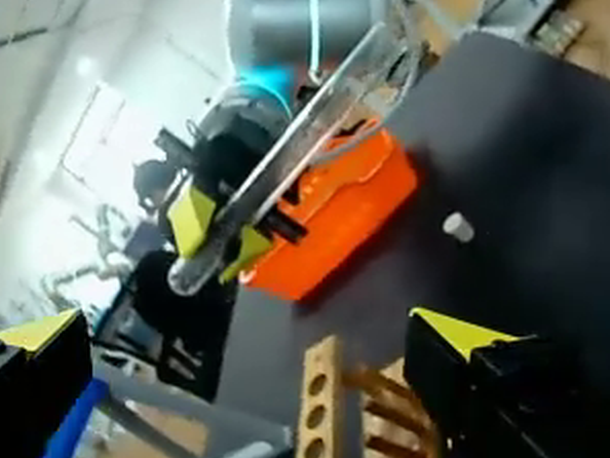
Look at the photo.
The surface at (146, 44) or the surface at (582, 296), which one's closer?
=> The surface at (582, 296).
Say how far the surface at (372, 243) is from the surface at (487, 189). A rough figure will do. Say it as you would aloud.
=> Nineteen centimetres.
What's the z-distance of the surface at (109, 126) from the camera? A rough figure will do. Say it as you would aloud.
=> Five hundred forty-eight centimetres.
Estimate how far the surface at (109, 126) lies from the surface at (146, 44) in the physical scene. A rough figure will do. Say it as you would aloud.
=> One hundred thirty-one centimetres.
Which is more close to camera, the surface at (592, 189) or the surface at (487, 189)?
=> The surface at (592, 189).
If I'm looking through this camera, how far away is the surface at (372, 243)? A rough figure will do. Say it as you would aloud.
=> Fifty-eight centimetres.
